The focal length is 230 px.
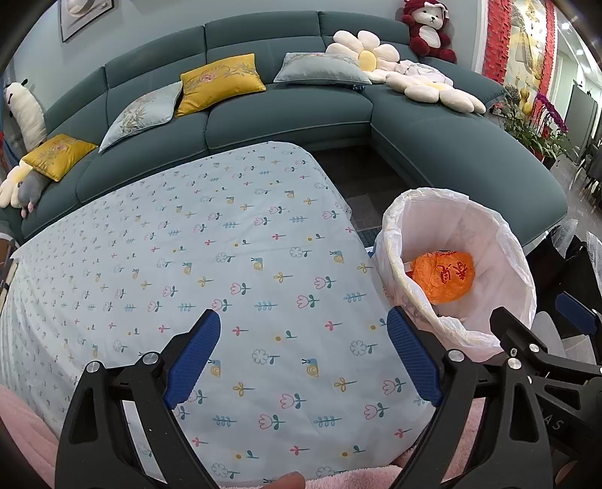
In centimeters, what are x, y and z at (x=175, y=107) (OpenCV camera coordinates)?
(-61.9, -66.8, 86.3)

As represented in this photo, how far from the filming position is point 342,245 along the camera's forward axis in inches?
11.56

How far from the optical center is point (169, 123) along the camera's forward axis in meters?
0.79

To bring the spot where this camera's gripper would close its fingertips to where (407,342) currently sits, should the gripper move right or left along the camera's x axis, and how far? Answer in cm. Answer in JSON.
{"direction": "right", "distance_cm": 4.8}

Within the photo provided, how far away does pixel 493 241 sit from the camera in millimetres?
289

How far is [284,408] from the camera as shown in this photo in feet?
0.58

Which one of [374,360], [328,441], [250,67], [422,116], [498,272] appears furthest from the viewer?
[250,67]

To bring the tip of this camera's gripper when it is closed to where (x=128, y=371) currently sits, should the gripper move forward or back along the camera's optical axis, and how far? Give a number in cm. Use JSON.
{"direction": "back", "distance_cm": 7.1}

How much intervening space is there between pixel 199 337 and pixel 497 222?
1.382ft

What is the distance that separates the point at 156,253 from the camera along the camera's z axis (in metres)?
0.30

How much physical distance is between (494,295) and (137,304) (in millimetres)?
543

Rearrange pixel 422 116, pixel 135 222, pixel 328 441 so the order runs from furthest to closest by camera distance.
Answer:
pixel 422 116 → pixel 135 222 → pixel 328 441

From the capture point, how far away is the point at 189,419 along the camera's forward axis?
6.44 inches

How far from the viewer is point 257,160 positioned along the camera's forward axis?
1.445ft

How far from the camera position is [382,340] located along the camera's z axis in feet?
0.70

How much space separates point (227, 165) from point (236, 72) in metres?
0.78

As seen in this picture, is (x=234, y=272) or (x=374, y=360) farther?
(x=234, y=272)

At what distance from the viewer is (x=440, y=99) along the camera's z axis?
71.8 centimetres

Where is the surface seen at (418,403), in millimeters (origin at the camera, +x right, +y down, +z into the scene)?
(115, 157, 167)

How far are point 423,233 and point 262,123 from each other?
708 mm

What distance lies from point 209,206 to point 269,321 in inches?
8.84

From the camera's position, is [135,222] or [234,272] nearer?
[234,272]

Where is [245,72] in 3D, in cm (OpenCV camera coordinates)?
(-27.1, -82.4, 85.8)

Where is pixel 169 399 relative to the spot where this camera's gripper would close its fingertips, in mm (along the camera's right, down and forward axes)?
(-45, 19, -74)

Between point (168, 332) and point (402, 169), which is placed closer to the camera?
point (168, 332)

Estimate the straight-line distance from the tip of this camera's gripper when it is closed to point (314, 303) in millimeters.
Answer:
120

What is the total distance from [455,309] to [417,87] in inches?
35.59
